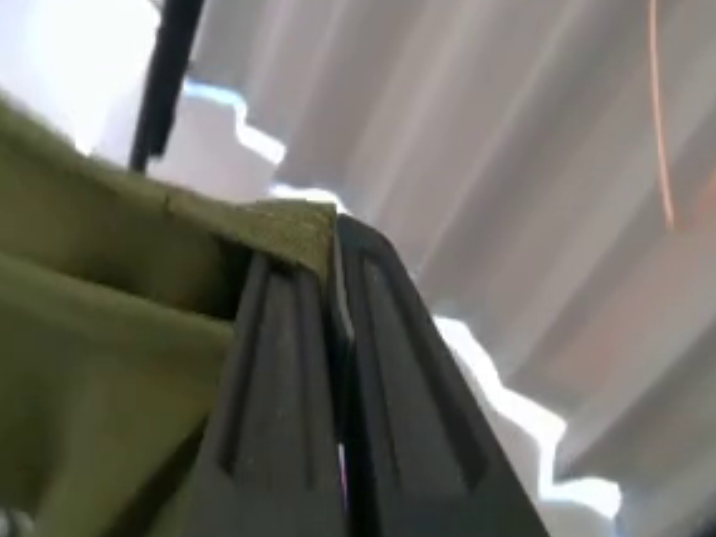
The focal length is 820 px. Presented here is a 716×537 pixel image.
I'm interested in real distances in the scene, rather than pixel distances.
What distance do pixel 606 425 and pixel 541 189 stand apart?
0.401 metres

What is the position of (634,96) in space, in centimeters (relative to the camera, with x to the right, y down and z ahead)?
(40.2, -25.4, 125.3)

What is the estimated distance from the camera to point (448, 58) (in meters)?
1.454

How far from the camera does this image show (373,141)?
64.95 inches

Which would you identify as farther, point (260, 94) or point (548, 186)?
point (260, 94)

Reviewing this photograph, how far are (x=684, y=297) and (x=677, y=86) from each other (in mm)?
308

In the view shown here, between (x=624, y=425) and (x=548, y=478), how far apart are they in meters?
0.181

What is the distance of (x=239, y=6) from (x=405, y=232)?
2.111 ft

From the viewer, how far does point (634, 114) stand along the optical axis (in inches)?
49.57

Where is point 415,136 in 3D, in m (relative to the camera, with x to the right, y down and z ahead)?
(0.104, -0.247, 1.547)

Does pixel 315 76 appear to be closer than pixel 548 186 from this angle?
No

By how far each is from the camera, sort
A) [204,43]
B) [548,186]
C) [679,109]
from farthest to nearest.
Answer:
[204,43] → [548,186] → [679,109]

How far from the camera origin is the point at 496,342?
156.4cm

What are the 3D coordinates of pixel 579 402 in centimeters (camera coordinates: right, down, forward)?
(37.9, 23.4, 147.4)

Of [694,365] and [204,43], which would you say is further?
[204,43]

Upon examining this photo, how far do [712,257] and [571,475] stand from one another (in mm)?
458

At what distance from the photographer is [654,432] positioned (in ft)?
4.429

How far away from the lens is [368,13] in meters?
1.534

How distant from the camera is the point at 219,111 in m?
1.904

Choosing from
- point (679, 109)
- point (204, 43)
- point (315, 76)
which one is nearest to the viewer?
point (679, 109)

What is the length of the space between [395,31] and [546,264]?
508mm

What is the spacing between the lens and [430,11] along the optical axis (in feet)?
4.794

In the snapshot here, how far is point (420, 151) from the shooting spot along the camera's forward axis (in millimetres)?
1548
